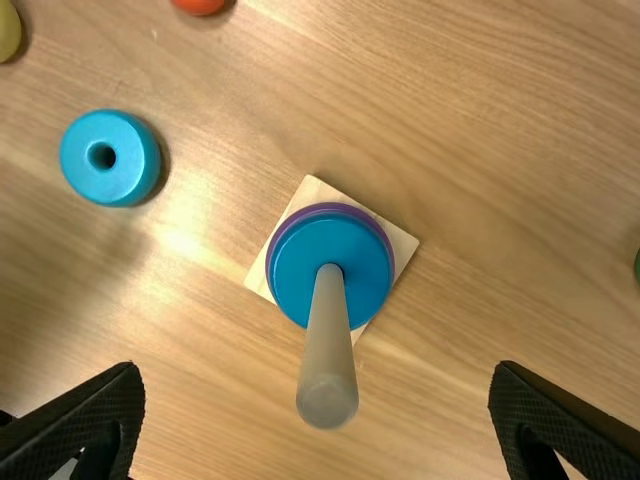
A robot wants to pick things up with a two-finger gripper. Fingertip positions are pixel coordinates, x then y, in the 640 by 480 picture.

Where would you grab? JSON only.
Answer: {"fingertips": [[111, 221], [124, 96]]}

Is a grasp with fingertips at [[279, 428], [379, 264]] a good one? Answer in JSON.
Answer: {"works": true}

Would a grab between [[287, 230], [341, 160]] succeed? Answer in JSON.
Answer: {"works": false, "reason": "finger_hits_object"}

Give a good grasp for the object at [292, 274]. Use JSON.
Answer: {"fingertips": [[262, 340], [388, 326]]}

